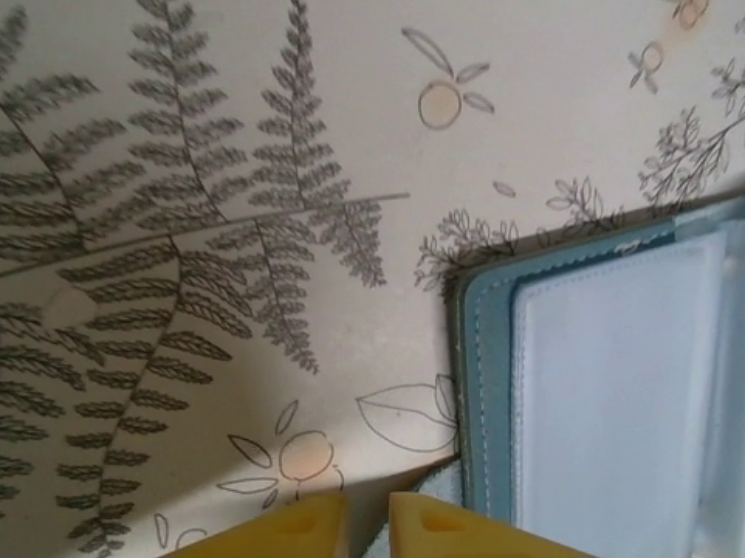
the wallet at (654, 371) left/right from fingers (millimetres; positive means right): 65
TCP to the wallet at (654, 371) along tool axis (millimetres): 45
